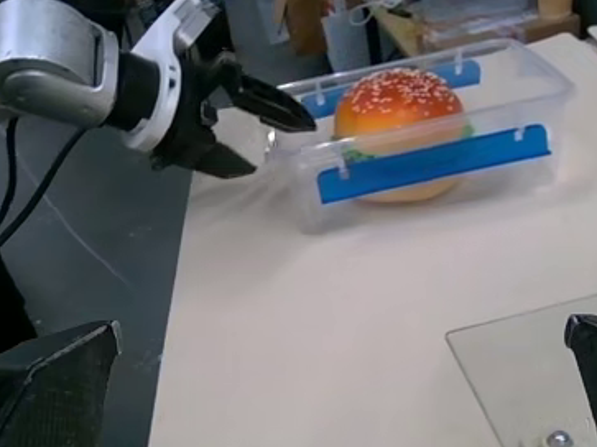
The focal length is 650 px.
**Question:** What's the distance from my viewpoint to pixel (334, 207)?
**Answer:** 0.46 m

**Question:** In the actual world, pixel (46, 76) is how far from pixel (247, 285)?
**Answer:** 0.16 m

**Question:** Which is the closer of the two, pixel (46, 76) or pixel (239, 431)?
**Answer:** Pixel (239, 431)

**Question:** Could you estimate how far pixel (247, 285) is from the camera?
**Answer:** 0.40 m

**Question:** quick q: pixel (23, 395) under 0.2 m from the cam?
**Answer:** Yes

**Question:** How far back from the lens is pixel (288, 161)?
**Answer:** 0.41 m

